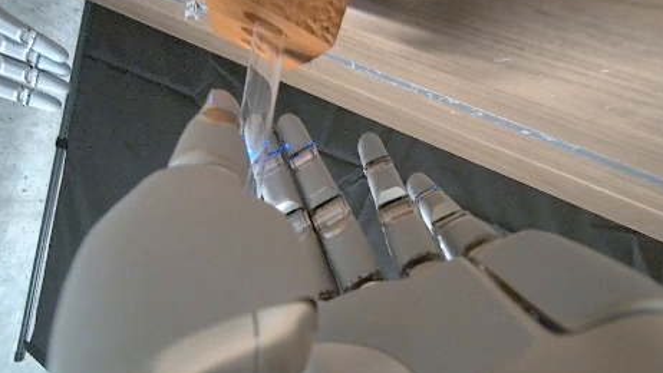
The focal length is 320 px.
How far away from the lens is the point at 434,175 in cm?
51.9

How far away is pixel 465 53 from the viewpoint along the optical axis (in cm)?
17.7

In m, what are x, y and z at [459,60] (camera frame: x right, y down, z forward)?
(0.074, -0.066, 0.188)

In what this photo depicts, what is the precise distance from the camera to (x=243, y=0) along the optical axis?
118mm

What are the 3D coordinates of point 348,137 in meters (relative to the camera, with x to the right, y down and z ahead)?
(0.028, -0.078, 0.559)

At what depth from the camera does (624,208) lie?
0.35m

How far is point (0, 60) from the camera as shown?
0.28m

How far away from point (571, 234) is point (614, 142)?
338mm

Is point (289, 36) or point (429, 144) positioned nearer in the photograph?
point (289, 36)

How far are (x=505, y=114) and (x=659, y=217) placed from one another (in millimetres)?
231

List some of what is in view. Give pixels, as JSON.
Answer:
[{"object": "clear plastic test tube", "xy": [260, 85]}]

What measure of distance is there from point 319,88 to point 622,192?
1.189 feet

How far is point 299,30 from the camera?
0.12m

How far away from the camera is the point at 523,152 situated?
32.0cm

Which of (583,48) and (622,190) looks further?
(622,190)

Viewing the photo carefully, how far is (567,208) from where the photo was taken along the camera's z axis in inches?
18.63

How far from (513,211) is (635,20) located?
0.43 metres

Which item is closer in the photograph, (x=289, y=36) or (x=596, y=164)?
(x=289, y=36)
